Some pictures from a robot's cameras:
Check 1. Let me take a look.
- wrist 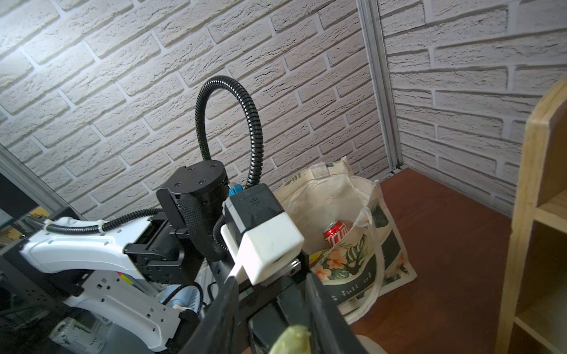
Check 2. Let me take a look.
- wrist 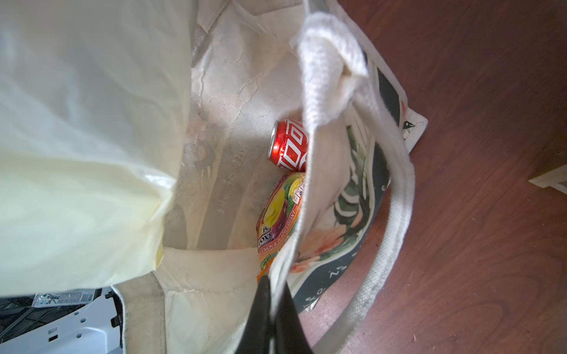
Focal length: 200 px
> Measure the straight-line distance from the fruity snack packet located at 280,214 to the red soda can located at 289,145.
I get 7.7 centimetres.
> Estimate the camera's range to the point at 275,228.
Roughly 19.5 centimetres from the viewpoint.
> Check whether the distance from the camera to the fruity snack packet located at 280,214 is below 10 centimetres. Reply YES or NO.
NO
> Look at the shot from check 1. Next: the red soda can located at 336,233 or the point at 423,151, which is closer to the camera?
The red soda can located at 336,233 is closer to the camera.
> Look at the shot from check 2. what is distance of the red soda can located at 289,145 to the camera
About 23.1 centimetres.
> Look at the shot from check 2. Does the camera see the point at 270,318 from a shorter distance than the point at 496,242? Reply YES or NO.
YES
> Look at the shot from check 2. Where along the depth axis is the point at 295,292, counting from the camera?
Around 10.6 centimetres.
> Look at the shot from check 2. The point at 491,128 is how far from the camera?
The camera is 22.8 centimetres from the point at 491,128.
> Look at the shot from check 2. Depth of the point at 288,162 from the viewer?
Close to 23.7 centimetres.
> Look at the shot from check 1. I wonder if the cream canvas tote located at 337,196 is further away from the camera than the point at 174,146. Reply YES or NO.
NO
